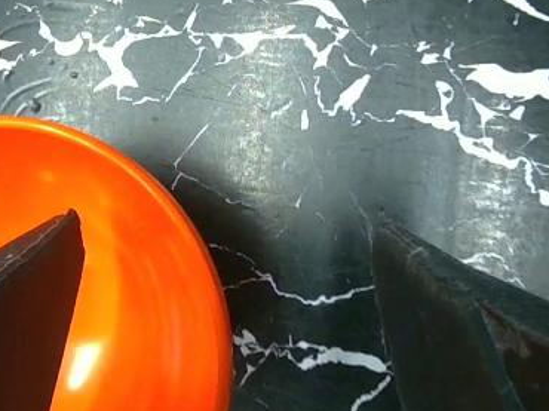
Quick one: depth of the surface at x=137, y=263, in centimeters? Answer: 16.5 cm
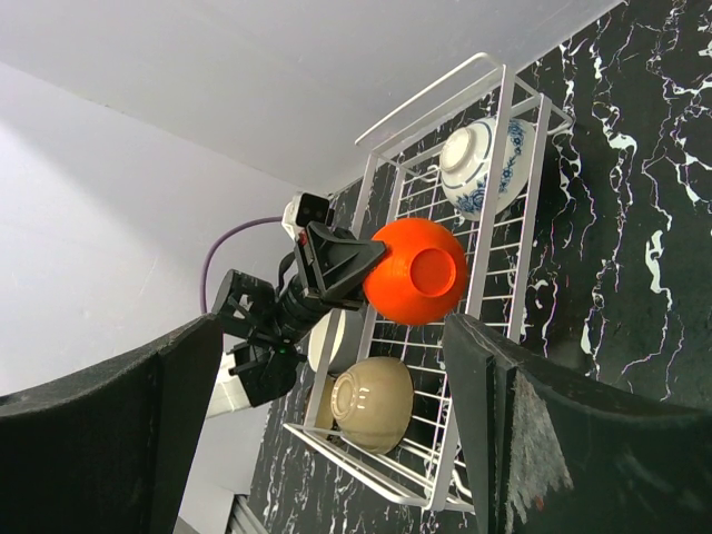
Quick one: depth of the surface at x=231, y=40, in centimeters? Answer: 66.7 cm
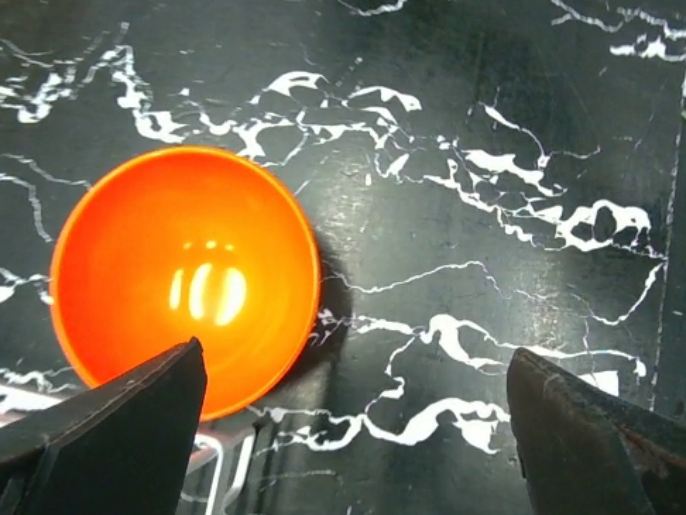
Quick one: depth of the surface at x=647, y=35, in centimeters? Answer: 27.5 cm
